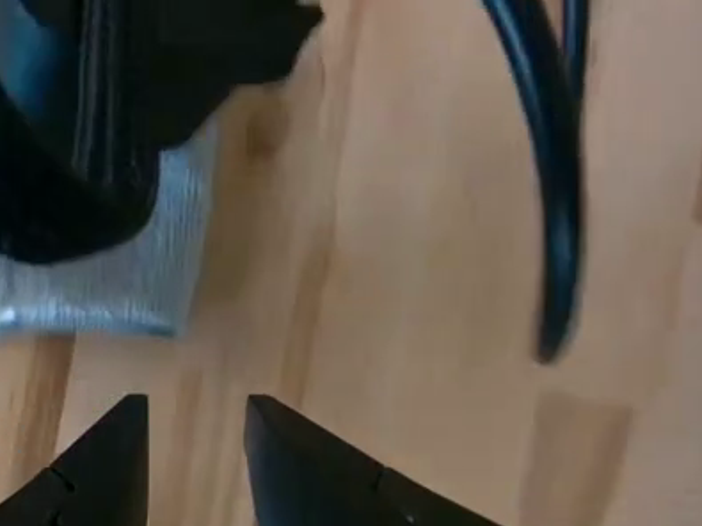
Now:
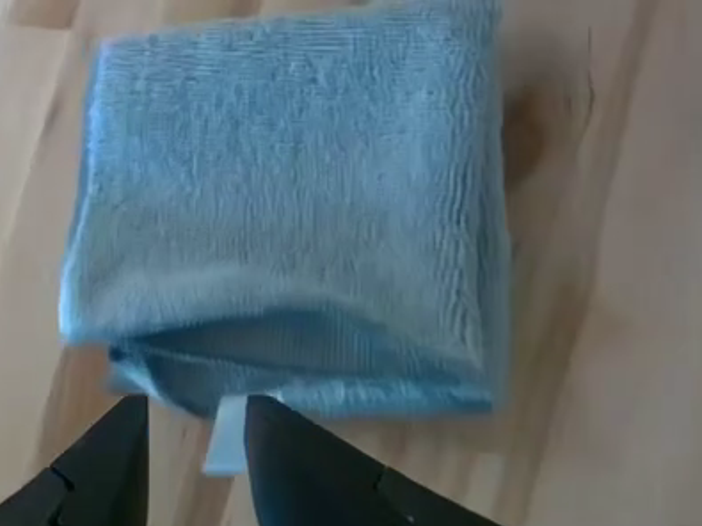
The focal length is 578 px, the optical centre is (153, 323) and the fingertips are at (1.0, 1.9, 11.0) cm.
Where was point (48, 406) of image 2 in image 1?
out of view
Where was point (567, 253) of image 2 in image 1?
[313, 206]
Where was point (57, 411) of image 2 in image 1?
out of view
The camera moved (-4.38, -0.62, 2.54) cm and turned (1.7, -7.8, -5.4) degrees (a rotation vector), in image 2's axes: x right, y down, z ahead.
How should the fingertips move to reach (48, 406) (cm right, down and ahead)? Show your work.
Same point in image 1: out of view, so can't triangulate
Depth ~ 25.6 cm
Right of the camera = (x - centre x) * depth / focal length = (48 - 153) * 25.6 / 578 = -4.7 cm
Down from the camera = (y - centre y) * depth / focal length = (406 - 323) * 25.6 / 578 = 3.7 cm
From the fingertips = (right, down, depth) - fingertips = (-4.7, 3.7, 25.6) - (1.0, 1.9, 11.0) = (-5.7, 1.8, 14.6) cm
If I closed now, would that point be between the fingertips? no
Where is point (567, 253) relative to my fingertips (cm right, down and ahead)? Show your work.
Same point in image 1: (313, 206)
Lens distortion: small
Corrected for the turn = (313, 206) rotated by (-1.7, 7.8, 5.4) degrees = (411, 238)
Disparity in x = 411 - 567 = -156 px
Pixels from centre = 411 - 153 = 258 px
Depth = (focal length * move right - pixels from centre * move ahead) / disparity = (578 * (-4.38) - 258 * 2.54) / (-156) = (-2531.64 - 655.32) / (-156) = -3186.96 / (-156) = 20.4 cm
Right of the camera ~ 14.8 cm
Down from the camera ~ -2.5 cm
From the fingertips = (right, down, depth) - fingertips = (14.8, -2.5, 20.4) - (1.0, 1.9, 11.0) = (13.8, -4.4, 9.4) cm
If I closed now, would that point be between the fingertips? no
